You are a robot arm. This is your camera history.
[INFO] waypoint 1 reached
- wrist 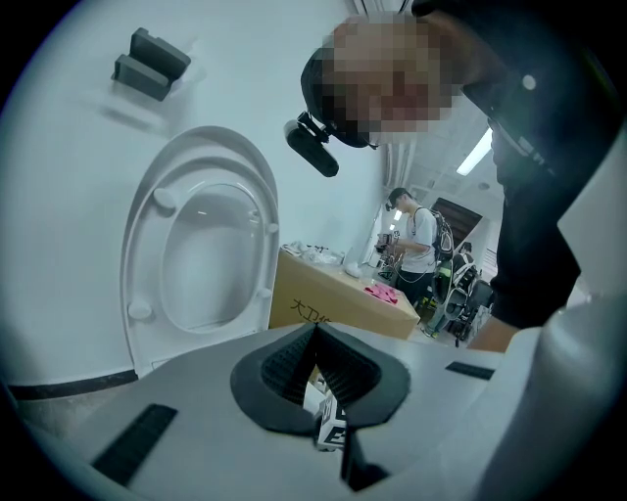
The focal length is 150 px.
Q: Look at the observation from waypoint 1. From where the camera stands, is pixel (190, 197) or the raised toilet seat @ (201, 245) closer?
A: pixel (190, 197)
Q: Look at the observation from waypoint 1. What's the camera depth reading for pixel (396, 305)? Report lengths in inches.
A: 26.6
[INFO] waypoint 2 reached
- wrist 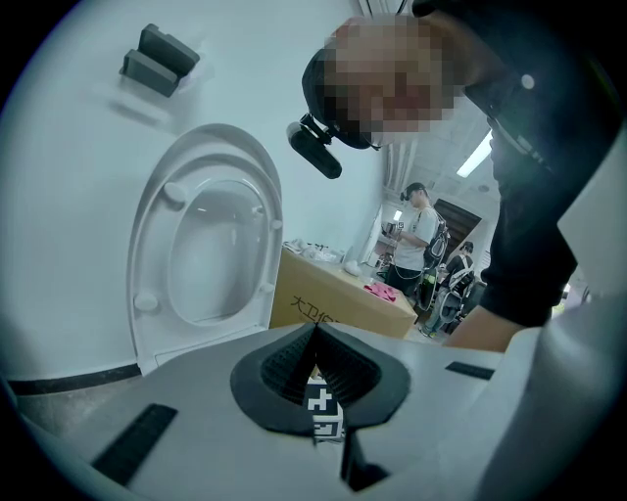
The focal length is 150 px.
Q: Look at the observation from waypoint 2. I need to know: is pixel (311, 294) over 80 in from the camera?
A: nope
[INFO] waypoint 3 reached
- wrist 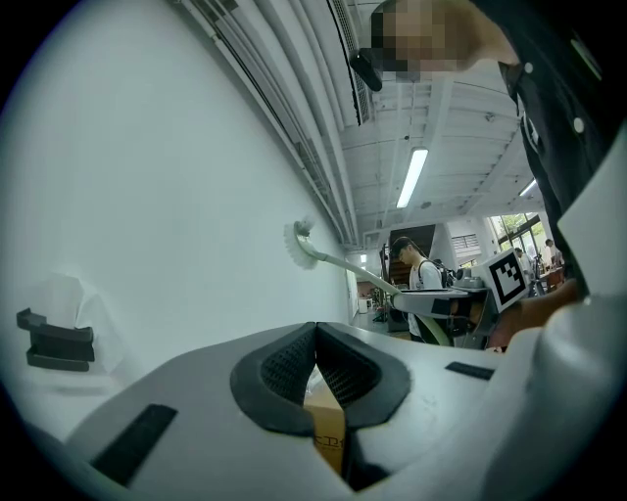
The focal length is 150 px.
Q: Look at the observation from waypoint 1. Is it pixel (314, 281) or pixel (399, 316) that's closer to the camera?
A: pixel (399, 316)
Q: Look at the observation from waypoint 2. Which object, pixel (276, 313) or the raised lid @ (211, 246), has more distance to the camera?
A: pixel (276, 313)
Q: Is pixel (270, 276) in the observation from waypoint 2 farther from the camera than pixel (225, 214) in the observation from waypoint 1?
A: yep
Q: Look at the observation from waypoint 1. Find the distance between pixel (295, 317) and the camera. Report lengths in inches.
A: 32.4
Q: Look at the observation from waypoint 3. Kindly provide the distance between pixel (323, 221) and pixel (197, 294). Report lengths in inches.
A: 89.1
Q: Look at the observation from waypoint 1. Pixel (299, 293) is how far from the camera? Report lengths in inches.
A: 32.5
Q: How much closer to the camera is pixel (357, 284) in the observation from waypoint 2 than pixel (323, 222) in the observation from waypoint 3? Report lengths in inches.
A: 67.6
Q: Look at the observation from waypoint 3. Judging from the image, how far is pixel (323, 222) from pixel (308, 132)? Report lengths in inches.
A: 59.6
